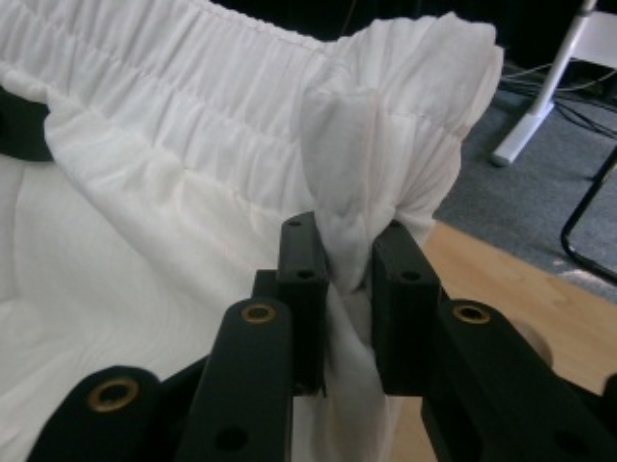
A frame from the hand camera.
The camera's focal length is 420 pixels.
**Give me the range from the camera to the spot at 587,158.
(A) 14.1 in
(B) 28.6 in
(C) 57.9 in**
C

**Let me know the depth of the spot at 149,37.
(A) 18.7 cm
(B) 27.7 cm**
A

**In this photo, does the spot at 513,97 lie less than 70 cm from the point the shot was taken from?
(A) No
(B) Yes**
A

